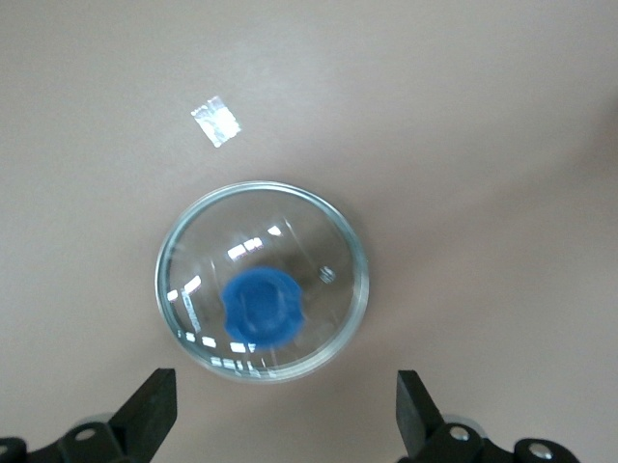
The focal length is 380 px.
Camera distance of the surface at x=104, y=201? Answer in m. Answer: The camera is 0.285 m from the surface at x=104, y=201.
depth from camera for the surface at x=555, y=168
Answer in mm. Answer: 315 mm.
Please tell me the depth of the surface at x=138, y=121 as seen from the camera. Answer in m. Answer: 0.275 m, roughly.
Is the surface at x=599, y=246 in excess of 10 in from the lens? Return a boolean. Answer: True
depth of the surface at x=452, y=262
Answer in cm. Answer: 32.4 cm or so.
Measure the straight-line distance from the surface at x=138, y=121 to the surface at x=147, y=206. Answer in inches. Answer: About 2.5 in apart.
